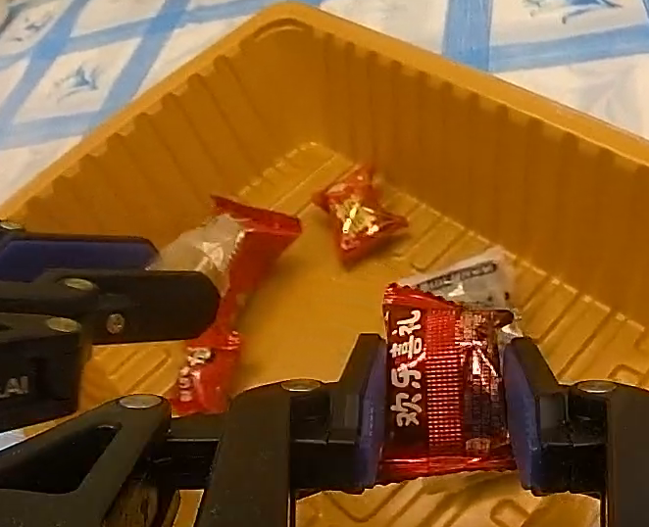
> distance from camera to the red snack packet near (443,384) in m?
0.136 meters
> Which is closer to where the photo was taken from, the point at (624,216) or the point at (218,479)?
The point at (218,479)
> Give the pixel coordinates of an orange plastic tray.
(595,168)
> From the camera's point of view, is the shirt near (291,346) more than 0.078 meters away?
Not in frame
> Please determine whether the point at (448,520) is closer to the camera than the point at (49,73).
Yep
